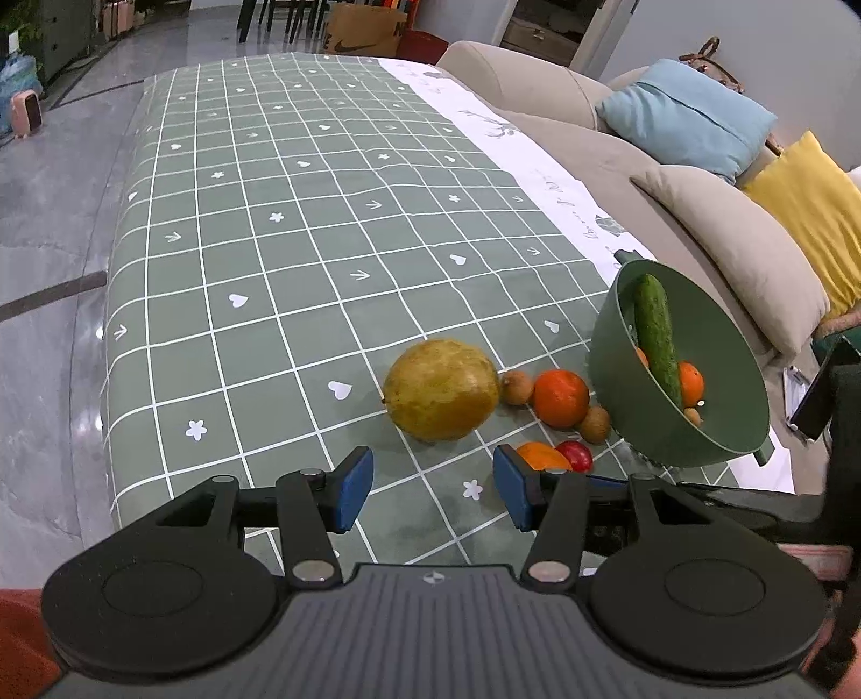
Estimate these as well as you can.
Which of the yellowish fruit at [440, 389] or the small red fruit at [578, 455] does not have the other one to its left, from the camera's view?
Answer:
The yellowish fruit.
If this photo were rotated 180 degrees, which side of the yellowish fruit at [440, 389] would the small red fruit at [578, 455] be on: left or right?
Answer:
Left.
